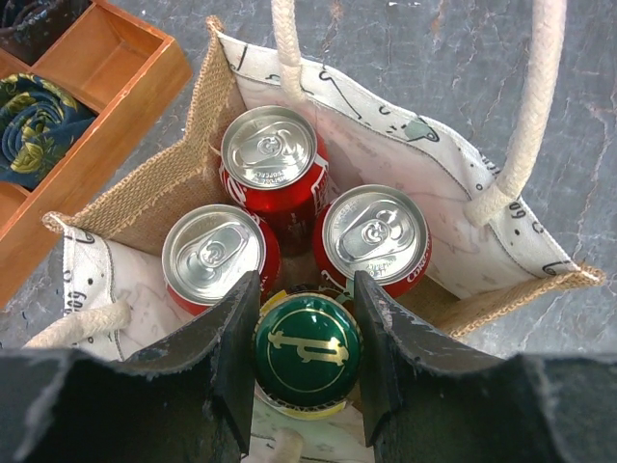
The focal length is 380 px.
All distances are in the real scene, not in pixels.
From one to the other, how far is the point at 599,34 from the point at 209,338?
0.448m

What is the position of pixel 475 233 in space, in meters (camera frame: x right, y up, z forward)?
(0.080, -0.001, 0.187)

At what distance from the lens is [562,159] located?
1.047ft

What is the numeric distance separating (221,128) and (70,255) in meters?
0.098

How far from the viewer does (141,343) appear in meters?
0.197

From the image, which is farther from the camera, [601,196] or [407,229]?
[601,196]

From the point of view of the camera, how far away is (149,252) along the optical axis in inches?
8.83

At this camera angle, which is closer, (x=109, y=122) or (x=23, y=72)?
(x=109, y=122)

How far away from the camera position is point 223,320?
95mm

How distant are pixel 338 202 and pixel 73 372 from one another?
170 millimetres

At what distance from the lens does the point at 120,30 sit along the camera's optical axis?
357 mm

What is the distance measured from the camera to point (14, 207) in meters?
0.332

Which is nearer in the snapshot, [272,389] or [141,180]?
[272,389]

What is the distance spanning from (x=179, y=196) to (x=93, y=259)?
0.053 meters

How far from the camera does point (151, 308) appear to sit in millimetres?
212

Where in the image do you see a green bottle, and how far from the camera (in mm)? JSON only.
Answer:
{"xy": [307, 356], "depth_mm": 101}

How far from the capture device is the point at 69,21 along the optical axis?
0.327 meters

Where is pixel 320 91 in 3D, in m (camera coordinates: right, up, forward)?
(0.003, 0.072, 0.193)
